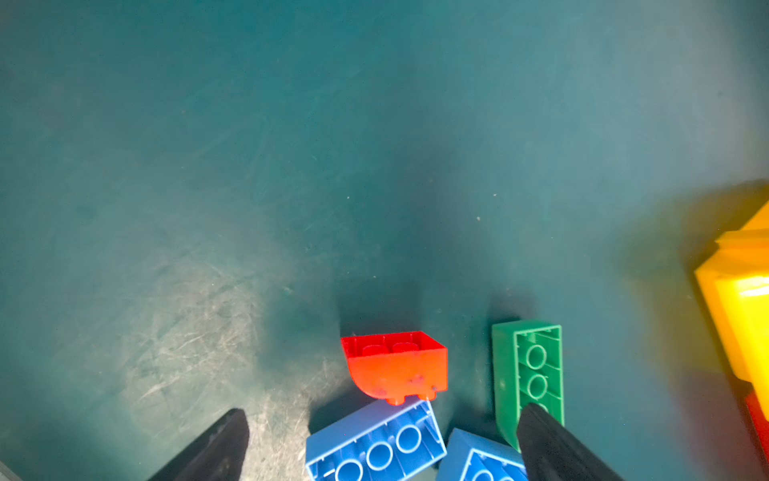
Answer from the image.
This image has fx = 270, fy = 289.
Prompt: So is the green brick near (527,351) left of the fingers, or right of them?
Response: Looks like right.

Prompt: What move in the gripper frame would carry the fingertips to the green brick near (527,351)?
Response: You'd move 8.5cm right, 2.1cm down and 5.1cm forward.

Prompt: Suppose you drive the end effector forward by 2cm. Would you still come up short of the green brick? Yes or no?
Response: yes

